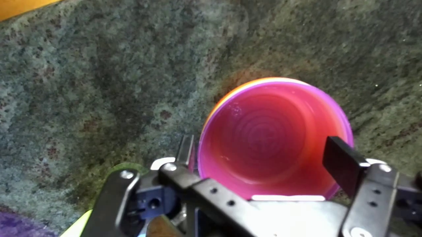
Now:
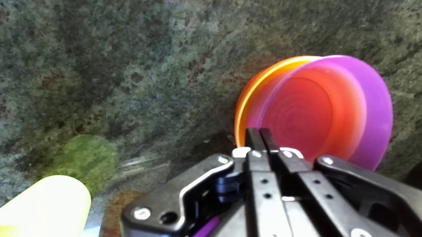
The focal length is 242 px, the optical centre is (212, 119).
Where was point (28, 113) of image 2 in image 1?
[73, 153]
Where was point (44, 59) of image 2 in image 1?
[84, 105]
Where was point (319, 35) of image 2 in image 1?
[351, 56]
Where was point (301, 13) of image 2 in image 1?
[329, 35]
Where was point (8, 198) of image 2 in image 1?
[62, 228]
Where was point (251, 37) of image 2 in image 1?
[275, 65]
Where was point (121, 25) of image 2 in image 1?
[148, 68]
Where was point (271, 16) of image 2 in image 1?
[295, 42]
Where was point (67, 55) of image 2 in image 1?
[103, 100]
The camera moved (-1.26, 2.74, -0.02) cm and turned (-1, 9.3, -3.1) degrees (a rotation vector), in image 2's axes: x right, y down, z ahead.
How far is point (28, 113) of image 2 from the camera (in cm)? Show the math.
Match in image 1: (73, 153)
Lens distortion: small
With the camera's turn undone = (73, 153) rotated by (1, -9.3, 3.1) degrees = (13, 143)
Disparity in y = 143 - 113 = 30 px
Pixels from centre = 143 - 119 = 24 px
Depth = (focal length * move down - pixels from centre * move ahead) / disparity = (242 * 2.74 - 24 * (-0.02)) / 30 = (663.08 - (-0.48)) / 30 = 663.56 / 30 = 22.1 cm
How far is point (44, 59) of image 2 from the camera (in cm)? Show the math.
Match in image 1: (84, 105)
Lens distortion: small
With the camera's turn undone = (84, 105) rotated by (1, -9.3, 3.1) degrees = (29, 90)
Disparity in y = 90 - 59 = 31 px
Pixels from centre = 90 - 119 = -29 px
Depth = (focal length * move down - pixels from centre * move ahead) / disparity = (242 * 2.74 - (-29) * (-0.02)) / 31 = (663.08 - 0.58) / 31 = 662.5 / 31 = 21.4 cm
